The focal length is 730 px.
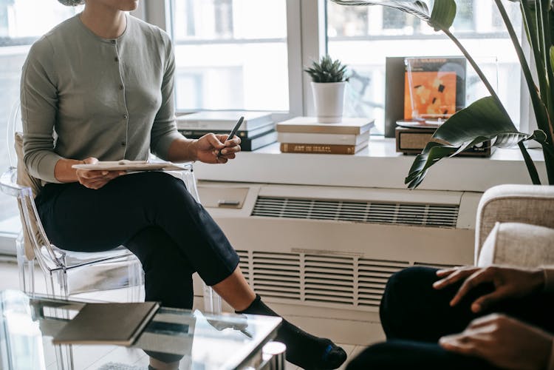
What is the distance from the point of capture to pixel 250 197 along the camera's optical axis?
8.29 feet

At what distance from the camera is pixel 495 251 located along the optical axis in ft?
4.94

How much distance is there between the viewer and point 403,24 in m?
2.71

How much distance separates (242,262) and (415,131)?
74 cm

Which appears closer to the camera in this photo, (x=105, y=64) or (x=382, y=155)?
(x=105, y=64)

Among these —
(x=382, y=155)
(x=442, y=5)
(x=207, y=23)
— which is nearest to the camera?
(x=442, y=5)

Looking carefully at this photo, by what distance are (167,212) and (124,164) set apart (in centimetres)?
16

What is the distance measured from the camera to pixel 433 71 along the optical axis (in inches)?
100

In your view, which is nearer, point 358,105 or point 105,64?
point 105,64

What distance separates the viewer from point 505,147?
1.91 meters

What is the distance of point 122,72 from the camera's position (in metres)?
2.07

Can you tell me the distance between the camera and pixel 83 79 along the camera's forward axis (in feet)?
6.61

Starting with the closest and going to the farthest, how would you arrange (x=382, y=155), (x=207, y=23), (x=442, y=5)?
(x=442, y=5), (x=382, y=155), (x=207, y=23)

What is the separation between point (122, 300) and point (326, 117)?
3.24 feet

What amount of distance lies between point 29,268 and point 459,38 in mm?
1667

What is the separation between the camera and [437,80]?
8.34ft

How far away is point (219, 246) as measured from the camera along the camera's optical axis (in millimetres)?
1857

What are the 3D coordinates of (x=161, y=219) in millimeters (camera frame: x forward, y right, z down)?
(1855, -294, 87)

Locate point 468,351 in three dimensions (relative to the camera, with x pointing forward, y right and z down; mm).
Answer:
(1053, 277, 239)

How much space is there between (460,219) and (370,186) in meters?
0.34

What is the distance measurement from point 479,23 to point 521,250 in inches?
52.6

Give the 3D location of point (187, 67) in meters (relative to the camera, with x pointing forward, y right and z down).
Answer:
(3.07, -0.38, -0.49)
